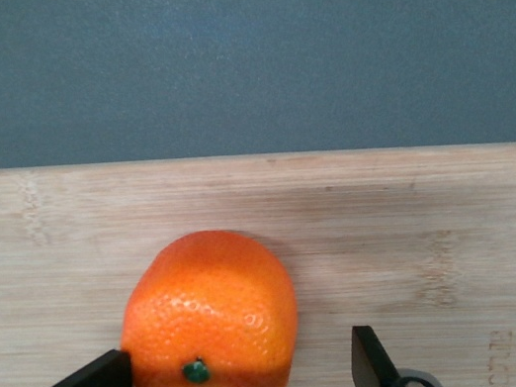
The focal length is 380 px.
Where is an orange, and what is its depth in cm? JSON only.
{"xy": [211, 324], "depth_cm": 12.8}
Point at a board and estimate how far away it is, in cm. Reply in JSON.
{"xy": [435, 246], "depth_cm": 16.8}
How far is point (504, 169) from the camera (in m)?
0.159
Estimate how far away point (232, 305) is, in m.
0.130
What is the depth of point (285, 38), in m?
0.164
